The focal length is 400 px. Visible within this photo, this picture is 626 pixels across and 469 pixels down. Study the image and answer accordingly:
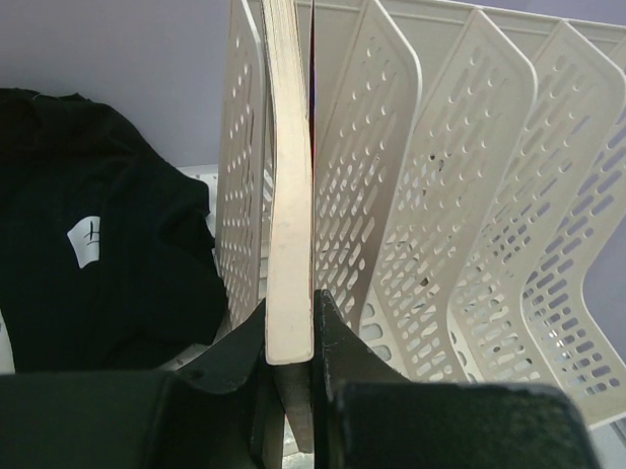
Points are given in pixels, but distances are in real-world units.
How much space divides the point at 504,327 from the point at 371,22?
0.962 ft

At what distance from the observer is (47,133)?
358 mm

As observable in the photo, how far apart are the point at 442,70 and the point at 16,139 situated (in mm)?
365

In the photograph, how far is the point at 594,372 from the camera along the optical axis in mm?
368

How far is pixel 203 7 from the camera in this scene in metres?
0.367

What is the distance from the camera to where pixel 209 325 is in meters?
0.336

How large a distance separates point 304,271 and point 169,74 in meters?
0.392

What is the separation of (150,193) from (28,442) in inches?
15.99

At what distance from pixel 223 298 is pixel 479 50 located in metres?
0.278

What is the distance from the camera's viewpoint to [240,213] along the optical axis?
0.869 ft

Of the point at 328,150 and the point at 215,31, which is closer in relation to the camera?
the point at 328,150

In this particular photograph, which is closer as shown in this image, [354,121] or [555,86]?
[354,121]

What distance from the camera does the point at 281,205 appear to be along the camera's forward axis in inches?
3.65

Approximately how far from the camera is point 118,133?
408mm

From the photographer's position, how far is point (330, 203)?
32.0cm

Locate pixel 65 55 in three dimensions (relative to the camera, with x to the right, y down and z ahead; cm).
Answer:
(-22.3, -16.2, 35.9)

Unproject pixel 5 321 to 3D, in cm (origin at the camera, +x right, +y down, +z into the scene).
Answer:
(-24.9, 7.1, 32.3)

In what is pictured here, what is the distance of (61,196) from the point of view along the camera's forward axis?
37.8 cm

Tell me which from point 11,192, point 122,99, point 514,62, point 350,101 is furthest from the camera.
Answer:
point 122,99

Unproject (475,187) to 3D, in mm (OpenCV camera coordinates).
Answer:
(115, -33, 276)

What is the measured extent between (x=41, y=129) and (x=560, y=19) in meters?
0.431

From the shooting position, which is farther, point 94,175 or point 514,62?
point 94,175

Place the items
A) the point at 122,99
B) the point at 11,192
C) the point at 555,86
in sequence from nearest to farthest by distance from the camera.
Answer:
the point at 555,86, the point at 11,192, the point at 122,99
